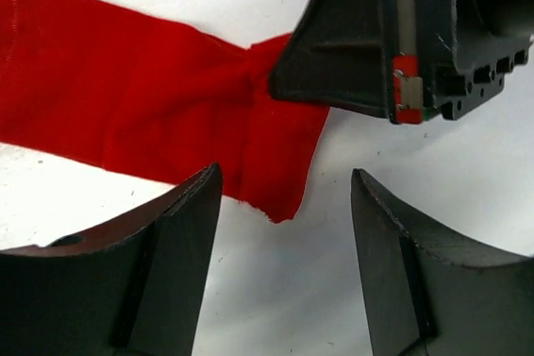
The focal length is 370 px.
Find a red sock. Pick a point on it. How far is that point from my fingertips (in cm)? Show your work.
Where the fingertips would meet: at (285, 175), depth ≈ 14.9 cm
Red sock: at (111, 87), depth ≈ 18.2 cm
Forward = object depth - fingertip depth = 18.2 - 14.9 = 3.3 cm
Right of the fingertips ≈ -8.8 cm
Down from the fingertips ≈ -4.0 cm
Total distance = √(forward² + right² + down²) = √(3.3² + (-8.8)² + (-4.0)²) = 10.2 cm
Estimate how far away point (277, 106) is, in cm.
18.4
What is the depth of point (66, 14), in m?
0.183
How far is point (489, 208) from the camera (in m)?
0.206
